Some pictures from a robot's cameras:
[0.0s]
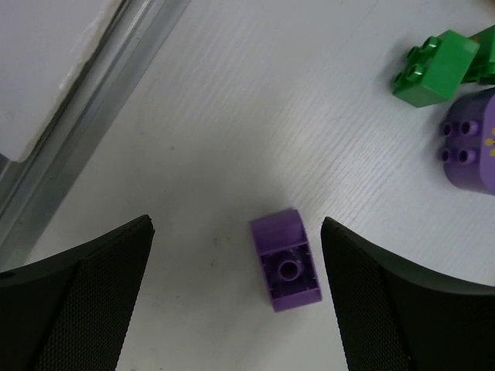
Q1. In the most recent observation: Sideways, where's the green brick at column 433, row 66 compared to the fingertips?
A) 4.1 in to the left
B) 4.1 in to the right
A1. B) 4.1 in to the right

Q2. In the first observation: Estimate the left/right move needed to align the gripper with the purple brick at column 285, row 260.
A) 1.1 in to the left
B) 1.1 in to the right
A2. B) 1.1 in to the right

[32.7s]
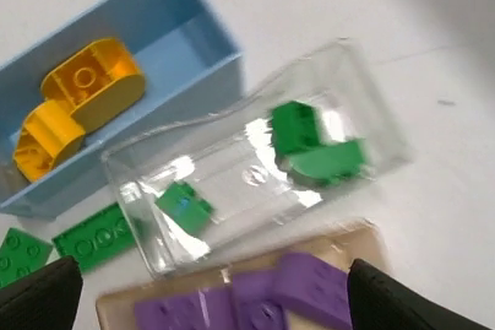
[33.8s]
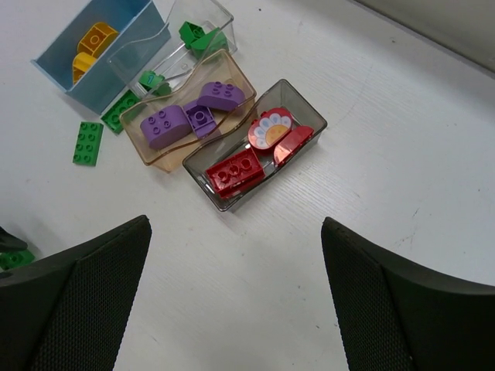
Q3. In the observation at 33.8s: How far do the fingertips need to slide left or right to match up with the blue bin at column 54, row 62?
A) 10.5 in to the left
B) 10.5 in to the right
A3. A) 10.5 in to the left

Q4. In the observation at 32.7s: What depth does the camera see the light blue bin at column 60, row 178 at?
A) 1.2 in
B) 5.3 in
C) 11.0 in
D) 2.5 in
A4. C) 11.0 in

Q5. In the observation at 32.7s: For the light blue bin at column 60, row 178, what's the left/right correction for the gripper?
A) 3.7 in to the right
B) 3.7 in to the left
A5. B) 3.7 in to the left

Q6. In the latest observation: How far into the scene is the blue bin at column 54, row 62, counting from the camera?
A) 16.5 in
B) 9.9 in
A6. A) 16.5 in

